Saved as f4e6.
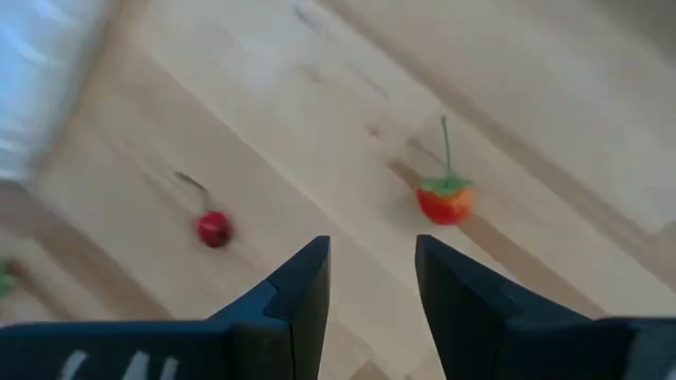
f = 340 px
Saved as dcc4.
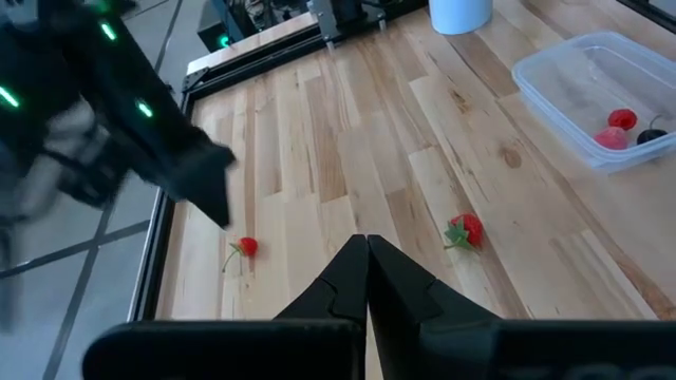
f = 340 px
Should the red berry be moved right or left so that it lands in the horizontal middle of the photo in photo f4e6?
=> Right
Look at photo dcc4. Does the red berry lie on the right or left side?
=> Right
